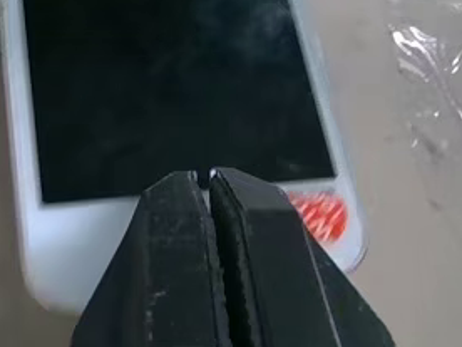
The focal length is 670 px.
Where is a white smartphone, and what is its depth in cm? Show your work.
Position in the image: (163, 51)
Opposite edges: (2, 41), (302, 1)
Apparent span = √((302 - 2)² + (41 - 1)²) = 303 px
Physical span ≈ 5.4 cm
Distance from the camera = focal length × physical span / apparent span = 670 × 5.4 / 303 = 11.9 cm
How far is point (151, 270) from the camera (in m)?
0.068
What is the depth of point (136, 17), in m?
0.114
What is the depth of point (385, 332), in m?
0.065
